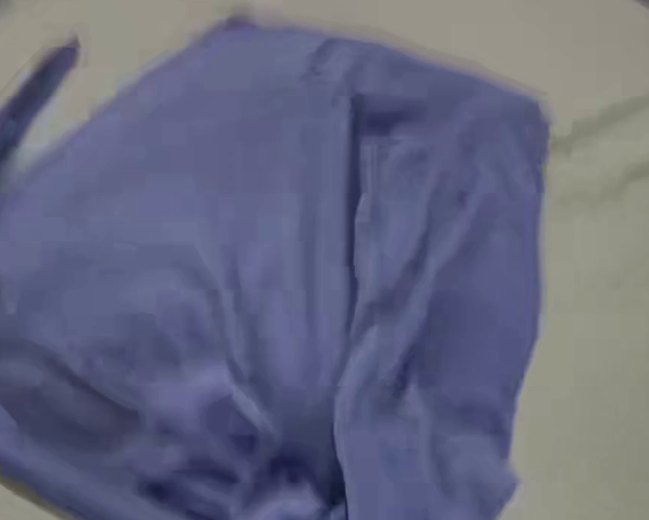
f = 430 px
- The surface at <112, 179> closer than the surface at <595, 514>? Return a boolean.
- false
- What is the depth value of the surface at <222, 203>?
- around 23.6 cm
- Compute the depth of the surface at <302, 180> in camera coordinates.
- around 23.9 cm
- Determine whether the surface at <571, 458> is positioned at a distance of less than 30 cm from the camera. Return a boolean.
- true
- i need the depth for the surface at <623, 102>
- around 32.7 cm
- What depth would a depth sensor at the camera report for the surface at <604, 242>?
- around 21.9 cm
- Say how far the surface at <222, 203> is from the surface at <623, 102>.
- around 35.9 cm
